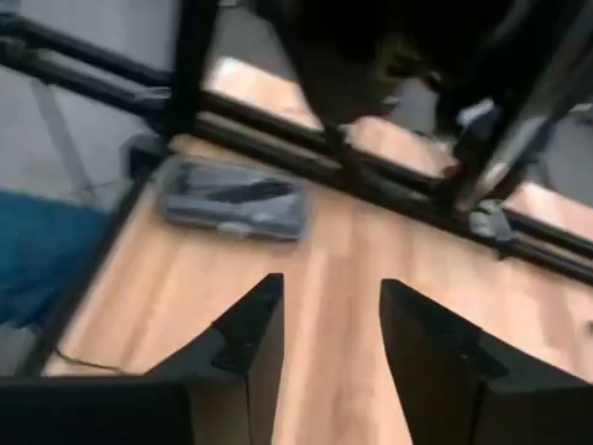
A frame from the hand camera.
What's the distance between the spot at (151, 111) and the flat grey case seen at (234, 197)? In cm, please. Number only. 14.8
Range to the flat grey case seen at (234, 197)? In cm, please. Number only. 41.2
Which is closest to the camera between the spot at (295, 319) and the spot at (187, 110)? spot at (295, 319)
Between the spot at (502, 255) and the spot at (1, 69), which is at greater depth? spot at (1, 69)
